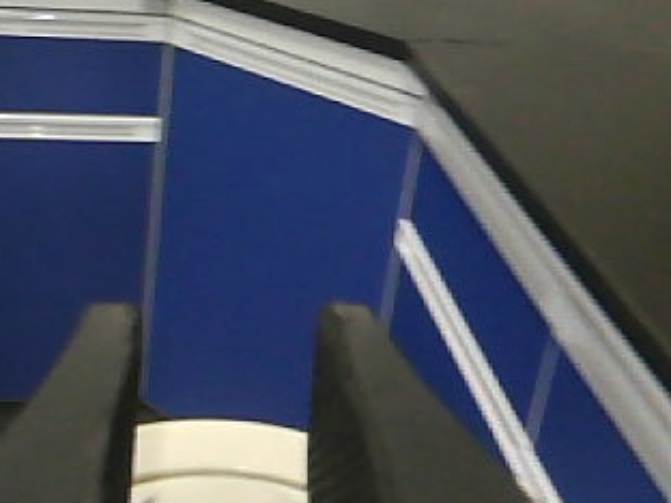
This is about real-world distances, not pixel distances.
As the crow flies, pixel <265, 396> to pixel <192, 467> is 1.37m.
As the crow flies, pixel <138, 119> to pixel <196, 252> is 0.20m.
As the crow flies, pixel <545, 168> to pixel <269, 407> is 0.73m.
